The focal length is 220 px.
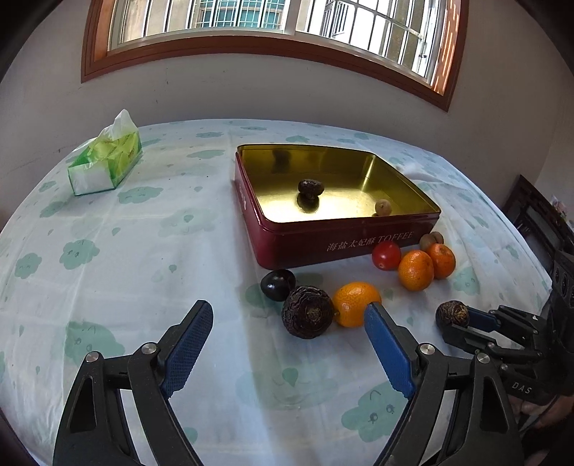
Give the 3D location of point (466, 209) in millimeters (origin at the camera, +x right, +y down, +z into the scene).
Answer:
(431, -81, 398)

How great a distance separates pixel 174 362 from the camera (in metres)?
0.07

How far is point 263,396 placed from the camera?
11.6 centimetres

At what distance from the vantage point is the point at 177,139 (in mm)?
412

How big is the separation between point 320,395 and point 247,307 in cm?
8.5

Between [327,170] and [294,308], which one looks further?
[327,170]

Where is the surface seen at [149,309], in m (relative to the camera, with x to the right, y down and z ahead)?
(-0.109, 0.052, 0.144)

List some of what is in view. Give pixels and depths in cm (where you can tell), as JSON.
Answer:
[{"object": "red toffee tin", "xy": [304, 247], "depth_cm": 18.6}, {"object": "small pale fruit", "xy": [382, 207], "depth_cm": 27.2}, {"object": "red tomato", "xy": [386, 255], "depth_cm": 20.1}, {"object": "smooth dark plum", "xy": [277, 284], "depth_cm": 16.1}, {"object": "green tissue pack", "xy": [106, 157]}]

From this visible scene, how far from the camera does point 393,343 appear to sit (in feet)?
0.26

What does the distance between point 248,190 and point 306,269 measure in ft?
0.30

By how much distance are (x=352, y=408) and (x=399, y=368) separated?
0.259ft

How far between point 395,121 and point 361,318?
910 mm

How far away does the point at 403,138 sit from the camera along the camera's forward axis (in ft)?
2.63

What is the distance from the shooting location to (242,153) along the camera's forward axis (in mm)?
280

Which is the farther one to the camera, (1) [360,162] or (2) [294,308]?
(1) [360,162]

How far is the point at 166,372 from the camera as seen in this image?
0.06m

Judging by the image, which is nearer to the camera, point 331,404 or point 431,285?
point 331,404

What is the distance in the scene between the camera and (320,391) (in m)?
0.12
